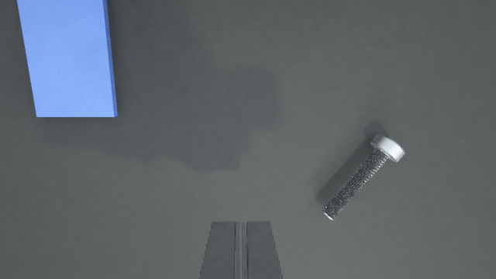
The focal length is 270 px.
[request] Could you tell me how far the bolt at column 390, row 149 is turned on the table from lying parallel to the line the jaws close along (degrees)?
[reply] 51
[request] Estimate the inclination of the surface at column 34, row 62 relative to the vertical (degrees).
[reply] 90
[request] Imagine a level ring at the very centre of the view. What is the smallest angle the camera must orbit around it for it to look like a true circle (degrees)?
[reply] 16
